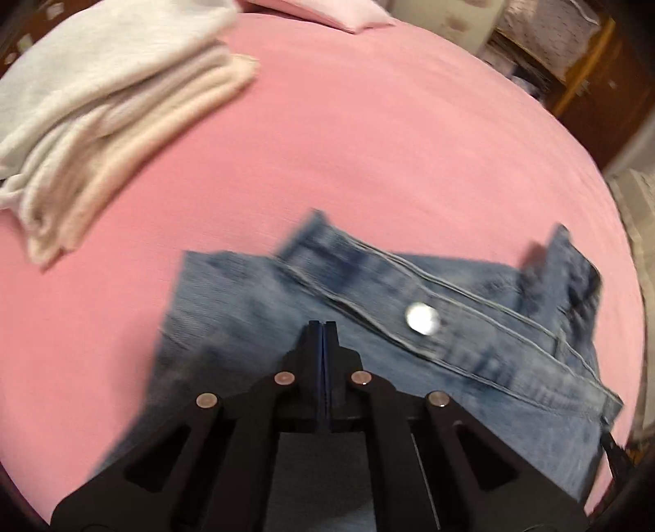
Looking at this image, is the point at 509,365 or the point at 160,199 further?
the point at 160,199

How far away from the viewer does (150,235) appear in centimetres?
16.6

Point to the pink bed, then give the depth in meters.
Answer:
(369,143), 0.247 meters

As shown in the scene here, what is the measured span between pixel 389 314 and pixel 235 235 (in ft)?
0.40

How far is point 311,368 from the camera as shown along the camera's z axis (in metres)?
0.08

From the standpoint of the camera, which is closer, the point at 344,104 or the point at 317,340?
the point at 317,340

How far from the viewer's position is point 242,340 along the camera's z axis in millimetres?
126

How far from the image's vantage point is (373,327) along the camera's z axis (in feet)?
0.44

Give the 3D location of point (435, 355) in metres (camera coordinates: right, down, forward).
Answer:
(0.067, 0.053, 0.130)

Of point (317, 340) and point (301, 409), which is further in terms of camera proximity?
point (317, 340)

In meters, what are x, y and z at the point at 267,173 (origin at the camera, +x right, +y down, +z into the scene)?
(-0.047, -0.079, 0.207)

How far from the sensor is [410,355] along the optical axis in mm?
131

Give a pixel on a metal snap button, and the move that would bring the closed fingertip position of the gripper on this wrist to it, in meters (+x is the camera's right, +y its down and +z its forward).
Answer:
(422, 319), offset (0.060, -0.002, 0.008)

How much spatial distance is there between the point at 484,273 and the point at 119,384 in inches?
10.77

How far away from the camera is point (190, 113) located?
21.1 centimetres

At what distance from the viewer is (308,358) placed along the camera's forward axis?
8.8 centimetres

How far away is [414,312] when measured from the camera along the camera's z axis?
0.461 feet

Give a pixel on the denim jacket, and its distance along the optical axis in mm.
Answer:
(471, 348), 133 mm

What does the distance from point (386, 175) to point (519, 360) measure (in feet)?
0.66

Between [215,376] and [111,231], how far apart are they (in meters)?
0.16
